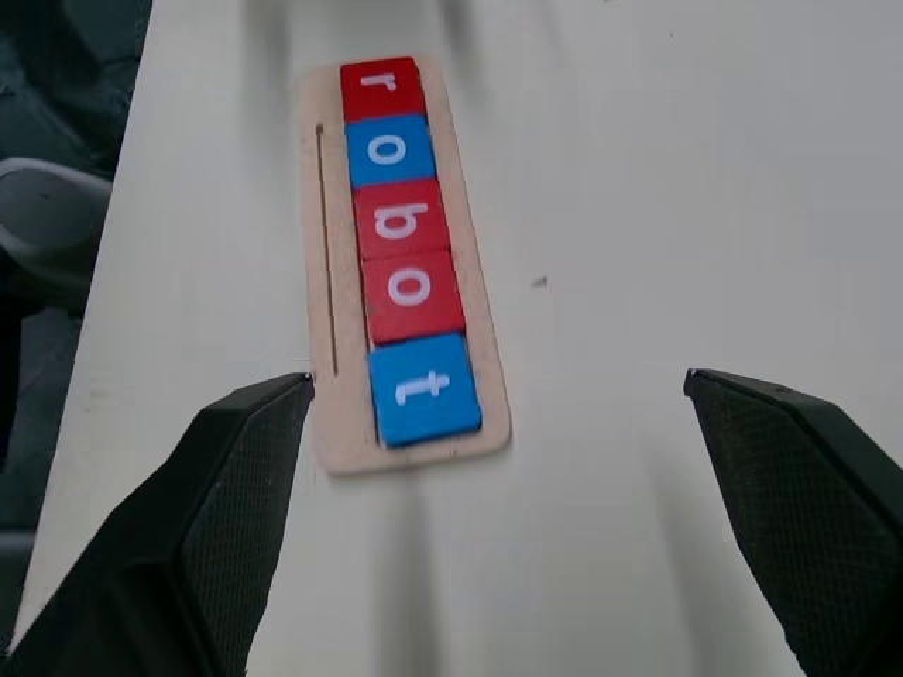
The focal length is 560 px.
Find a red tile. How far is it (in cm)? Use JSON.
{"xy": [412, 299], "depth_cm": 18.3}
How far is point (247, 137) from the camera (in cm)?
23.5
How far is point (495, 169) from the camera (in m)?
0.222
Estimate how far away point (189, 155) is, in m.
0.233
